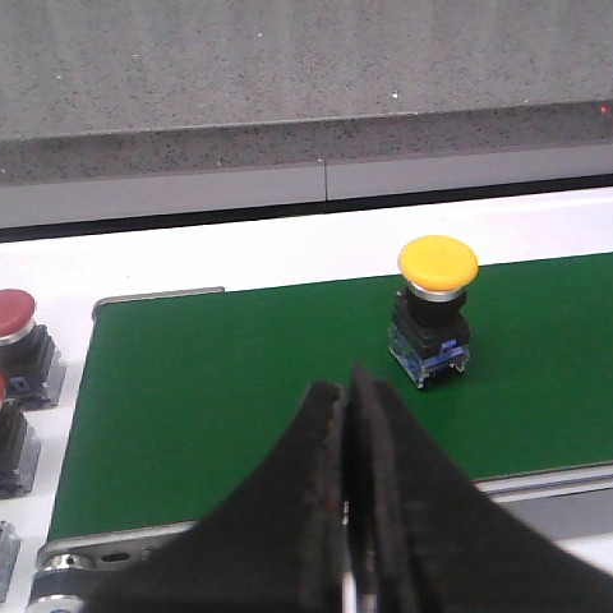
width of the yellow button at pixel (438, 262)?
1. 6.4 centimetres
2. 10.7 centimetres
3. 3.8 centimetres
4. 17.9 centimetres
3.
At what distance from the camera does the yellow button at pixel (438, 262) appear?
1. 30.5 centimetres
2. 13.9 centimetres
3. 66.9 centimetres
1.
